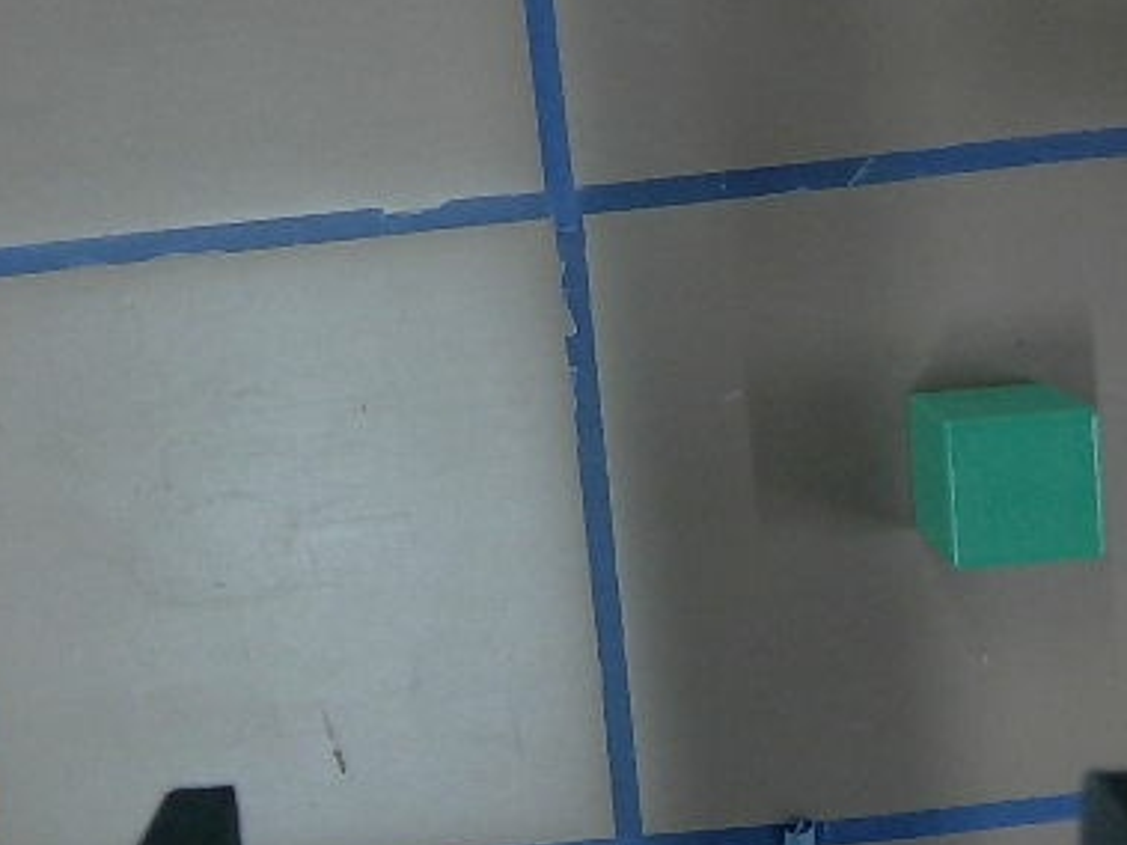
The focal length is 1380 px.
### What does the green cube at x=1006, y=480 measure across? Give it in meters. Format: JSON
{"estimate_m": 0.060}

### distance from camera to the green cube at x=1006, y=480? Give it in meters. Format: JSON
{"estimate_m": 0.436}

